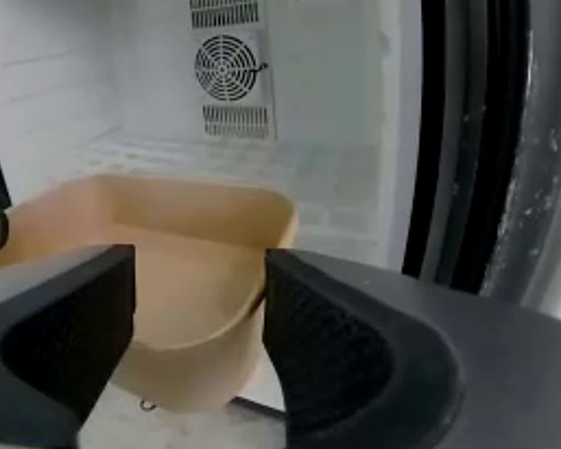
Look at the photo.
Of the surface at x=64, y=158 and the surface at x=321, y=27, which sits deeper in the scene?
The surface at x=64, y=158

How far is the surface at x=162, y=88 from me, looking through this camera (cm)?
~39.5 centimeters

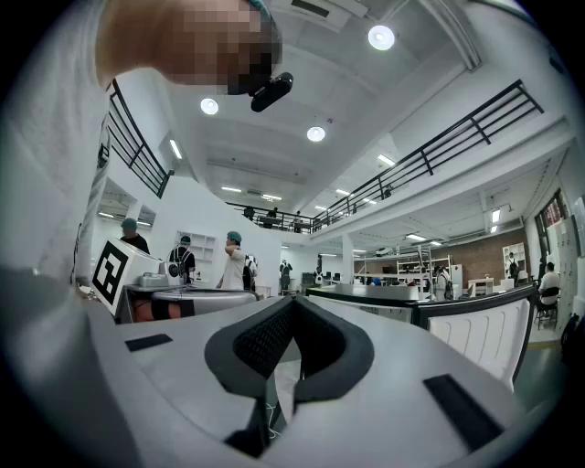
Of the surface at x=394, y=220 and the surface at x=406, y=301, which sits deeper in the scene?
The surface at x=394, y=220

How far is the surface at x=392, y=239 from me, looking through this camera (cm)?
~363.2 centimeters

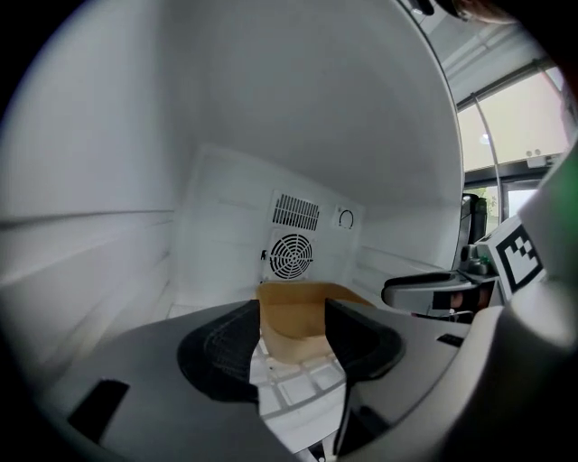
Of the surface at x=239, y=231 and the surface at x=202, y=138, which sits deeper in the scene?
The surface at x=239, y=231

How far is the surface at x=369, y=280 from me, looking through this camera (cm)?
~26.8 centimeters

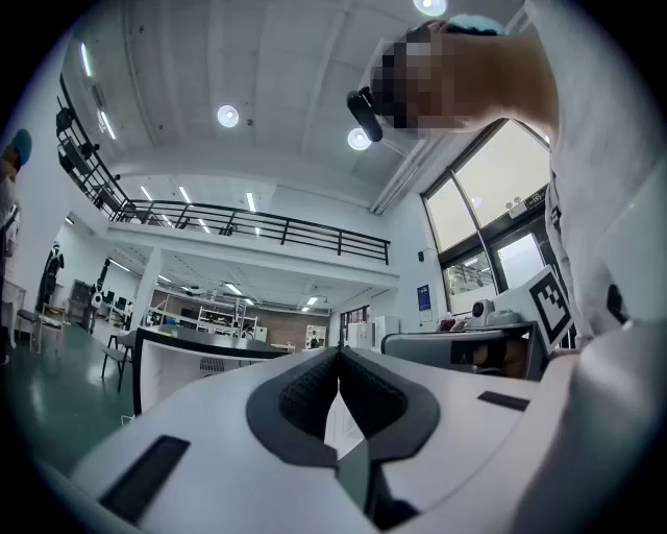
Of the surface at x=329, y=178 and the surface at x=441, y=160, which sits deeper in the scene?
The surface at x=329, y=178

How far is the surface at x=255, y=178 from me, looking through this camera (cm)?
~324.3 centimeters

